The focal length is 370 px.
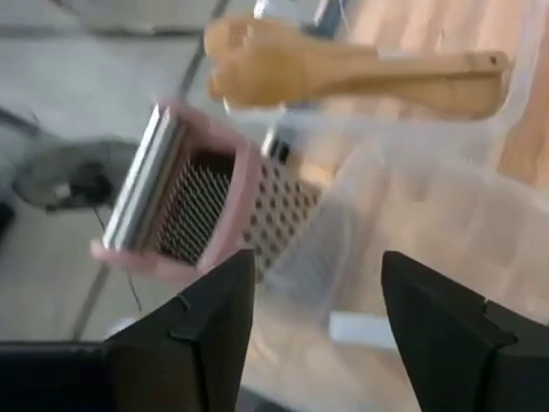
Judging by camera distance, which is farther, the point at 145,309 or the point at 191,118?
the point at 145,309

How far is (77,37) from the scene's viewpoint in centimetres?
292.7

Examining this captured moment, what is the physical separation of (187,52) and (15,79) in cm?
188.3

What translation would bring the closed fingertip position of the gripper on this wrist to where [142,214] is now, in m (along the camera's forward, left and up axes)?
(0.120, 0.094, 0.015)

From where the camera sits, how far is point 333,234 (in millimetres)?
382

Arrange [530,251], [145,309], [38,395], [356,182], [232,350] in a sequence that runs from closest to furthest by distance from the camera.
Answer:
1. [38,395]
2. [232,350]
3. [530,251]
4. [356,182]
5. [145,309]

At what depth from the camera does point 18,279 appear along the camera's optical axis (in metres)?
2.24

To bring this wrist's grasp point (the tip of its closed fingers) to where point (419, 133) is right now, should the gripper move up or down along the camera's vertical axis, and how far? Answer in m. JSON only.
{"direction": "up", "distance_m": 0.073}

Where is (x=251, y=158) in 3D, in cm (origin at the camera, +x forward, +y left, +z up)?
(26.3, 1.6, 3.3)

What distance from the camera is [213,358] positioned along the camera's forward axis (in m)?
0.07

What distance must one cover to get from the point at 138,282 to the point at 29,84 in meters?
2.25

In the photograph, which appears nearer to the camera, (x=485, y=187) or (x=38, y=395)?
(x=38, y=395)

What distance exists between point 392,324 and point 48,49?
3765 millimetres

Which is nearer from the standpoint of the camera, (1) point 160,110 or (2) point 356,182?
(1) point 160,110

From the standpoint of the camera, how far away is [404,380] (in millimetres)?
350

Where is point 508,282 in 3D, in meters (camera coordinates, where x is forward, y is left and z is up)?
(0.334, -0.217, -0.070)

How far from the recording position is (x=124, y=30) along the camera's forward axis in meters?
2.63

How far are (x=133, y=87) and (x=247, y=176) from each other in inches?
92.76

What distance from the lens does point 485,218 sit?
1.185 feet

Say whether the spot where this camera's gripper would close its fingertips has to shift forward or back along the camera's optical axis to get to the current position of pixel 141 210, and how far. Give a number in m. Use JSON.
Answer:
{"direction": "forward", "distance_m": 0.119}

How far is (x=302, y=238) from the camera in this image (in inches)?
11.98

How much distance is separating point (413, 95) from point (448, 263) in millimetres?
173

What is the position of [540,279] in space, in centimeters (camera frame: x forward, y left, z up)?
(32.3, -23.9, -6.6)

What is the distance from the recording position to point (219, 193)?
27.6 cm

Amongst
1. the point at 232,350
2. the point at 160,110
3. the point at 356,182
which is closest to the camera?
the point at 232,350

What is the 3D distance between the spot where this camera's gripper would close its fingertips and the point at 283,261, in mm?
173

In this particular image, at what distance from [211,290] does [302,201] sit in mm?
251
